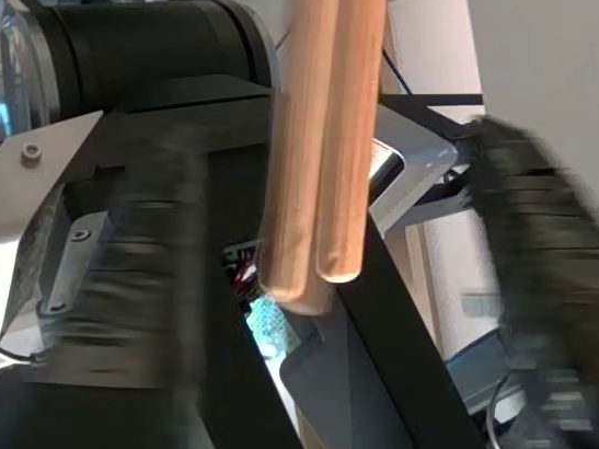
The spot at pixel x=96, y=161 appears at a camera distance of 36.9 cm.
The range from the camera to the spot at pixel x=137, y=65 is 43.1 cm.
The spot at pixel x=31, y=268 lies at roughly 37.7 cm from the camera.
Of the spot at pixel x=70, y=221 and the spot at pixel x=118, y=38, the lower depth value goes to the spot at pixel x=70, y=221.
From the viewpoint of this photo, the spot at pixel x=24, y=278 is 38.1 cm away.
